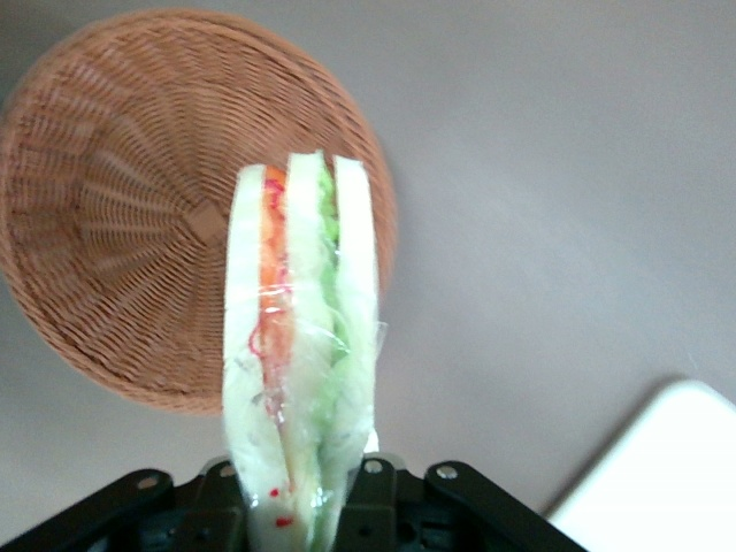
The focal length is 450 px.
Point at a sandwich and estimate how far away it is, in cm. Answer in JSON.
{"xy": [300, 344], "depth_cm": 10.6}
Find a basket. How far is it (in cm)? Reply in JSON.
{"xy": [128, 252], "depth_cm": 36.4}
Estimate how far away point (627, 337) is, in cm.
40.4
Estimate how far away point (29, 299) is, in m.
0.329
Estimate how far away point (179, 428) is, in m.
0.414
